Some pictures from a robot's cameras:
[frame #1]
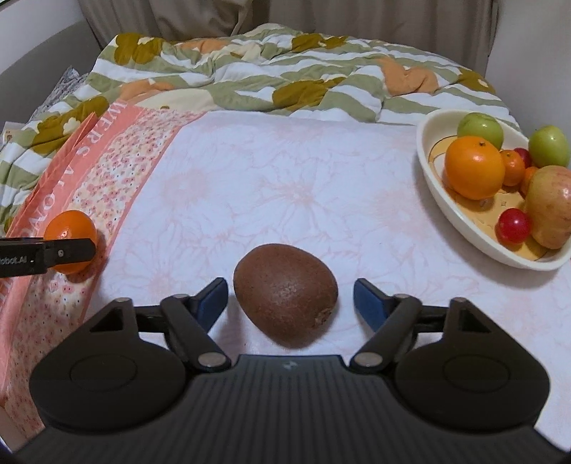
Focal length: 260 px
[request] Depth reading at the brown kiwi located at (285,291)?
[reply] 4.7 inches.
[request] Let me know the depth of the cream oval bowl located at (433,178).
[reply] 7.0 inches.
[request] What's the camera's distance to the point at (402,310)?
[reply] 3.2 inches.
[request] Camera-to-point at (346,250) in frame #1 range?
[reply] 7.3 inches.
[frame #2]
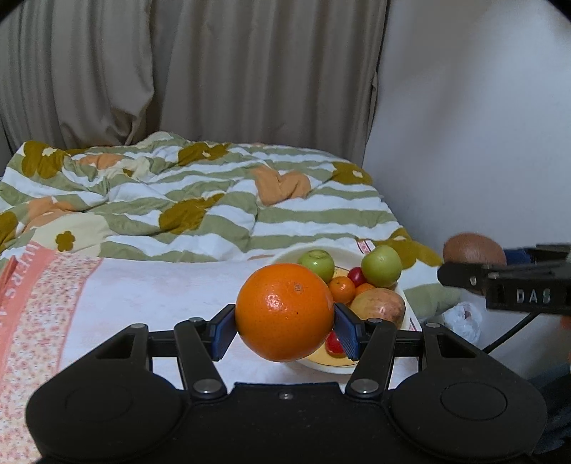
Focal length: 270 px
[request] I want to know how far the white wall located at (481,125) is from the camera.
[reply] 23.1 inches.
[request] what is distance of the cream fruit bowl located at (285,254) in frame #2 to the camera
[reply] 14.4 inches.
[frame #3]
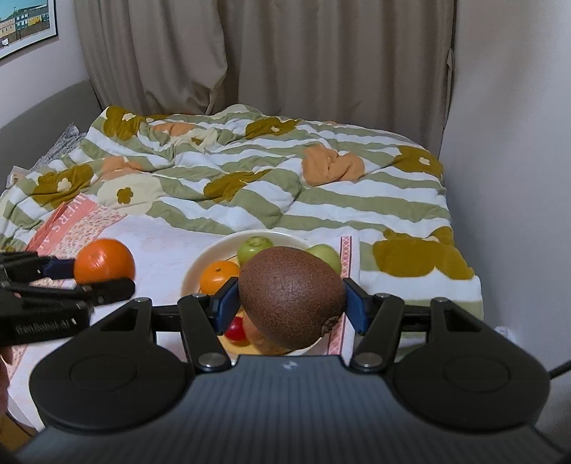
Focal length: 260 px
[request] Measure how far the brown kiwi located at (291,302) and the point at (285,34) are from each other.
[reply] 53.6 inches.
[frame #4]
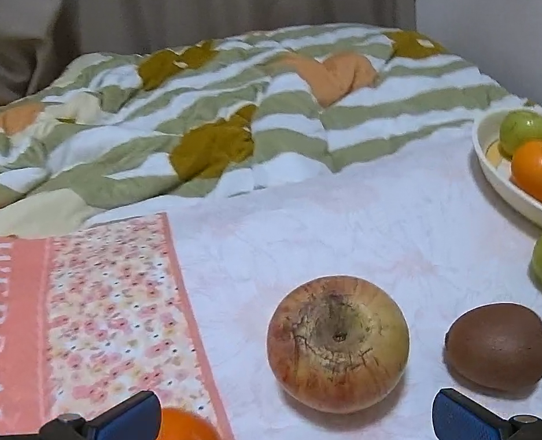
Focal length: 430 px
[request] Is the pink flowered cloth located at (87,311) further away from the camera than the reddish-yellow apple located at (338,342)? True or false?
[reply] True.
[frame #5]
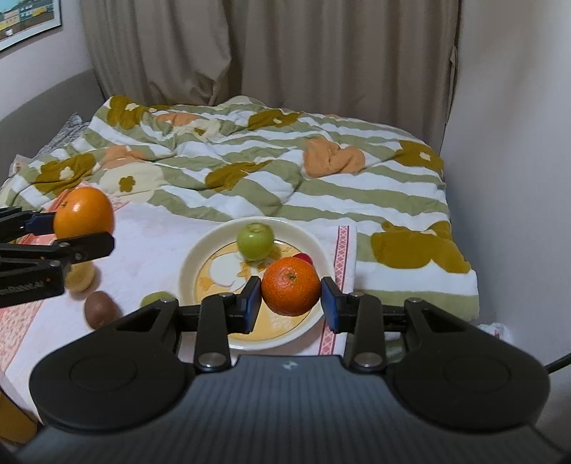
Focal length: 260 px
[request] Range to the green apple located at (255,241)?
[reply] 13.5 inches.
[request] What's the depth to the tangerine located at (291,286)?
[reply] 5.1 inches.
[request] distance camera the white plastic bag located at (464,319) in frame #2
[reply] 26.6 inches.
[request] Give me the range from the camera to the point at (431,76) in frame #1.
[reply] 26.7 inches.
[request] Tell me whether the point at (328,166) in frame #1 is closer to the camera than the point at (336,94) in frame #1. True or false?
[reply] True.
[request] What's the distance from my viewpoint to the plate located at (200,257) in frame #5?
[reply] 14.2 inches.
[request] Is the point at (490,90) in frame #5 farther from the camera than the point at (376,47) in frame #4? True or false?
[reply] False.
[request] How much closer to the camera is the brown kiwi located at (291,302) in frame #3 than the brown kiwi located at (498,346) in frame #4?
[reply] 3.7 inches.
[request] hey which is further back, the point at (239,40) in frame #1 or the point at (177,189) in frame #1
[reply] The point at (239,40) in frame #1.
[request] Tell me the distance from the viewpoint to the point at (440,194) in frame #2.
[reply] 32.8 inches.
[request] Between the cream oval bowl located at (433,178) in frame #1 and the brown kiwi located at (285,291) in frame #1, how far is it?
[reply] 5.5 inches.
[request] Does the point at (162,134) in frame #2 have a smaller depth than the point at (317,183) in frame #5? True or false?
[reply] False.
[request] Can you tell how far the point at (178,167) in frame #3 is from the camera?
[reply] 37.1 inches.
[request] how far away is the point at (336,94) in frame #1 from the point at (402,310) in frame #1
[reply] 22.8 inches.
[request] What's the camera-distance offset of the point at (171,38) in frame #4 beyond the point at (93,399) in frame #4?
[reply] 42.1 inches.
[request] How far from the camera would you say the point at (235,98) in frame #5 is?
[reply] 51.9 inches.
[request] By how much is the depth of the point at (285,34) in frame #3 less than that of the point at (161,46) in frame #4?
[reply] 9.1 inches.
